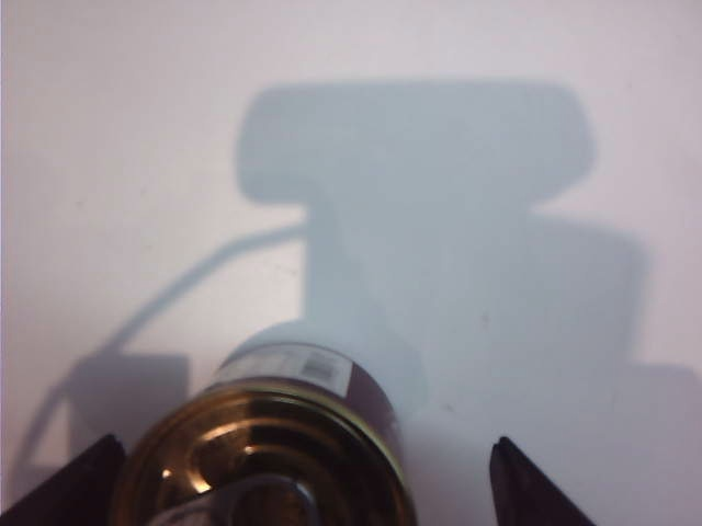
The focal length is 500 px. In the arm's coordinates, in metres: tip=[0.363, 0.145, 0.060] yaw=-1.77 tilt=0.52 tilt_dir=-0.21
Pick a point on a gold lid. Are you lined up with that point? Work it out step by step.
Gold lid: pixel (323, 468)
Spot straight below the gripper: (310, 455)
Error right in the image: about 0.002 m
Error up in the image: about -0.002 m
Image right, in the arm's axes = (cos(yaw), sin(yaw)) = (cos(-1.77), sin(-1.77)) = (-0.198, -0.980)
Image up, in the arm's axes = (-sin(yaw), cos(yaw)) = (0.980, -0.198)
Move = error right * image right + error up * image up = 0.002 * (-0.198, -0.980) + (-0.002) * (0.980, -0.198) = (-0.002, -0.002) m
Goal = tip + move = (0.363, 0.145) + (-0.002, -0.002) = (0.361, 0.143) m
Distance to move = sqrt((-0.002)^2 + (-0.002)^2) = 0.003 m
Lined up (within 0.02 m)? 0.003 < 0.02, so yes
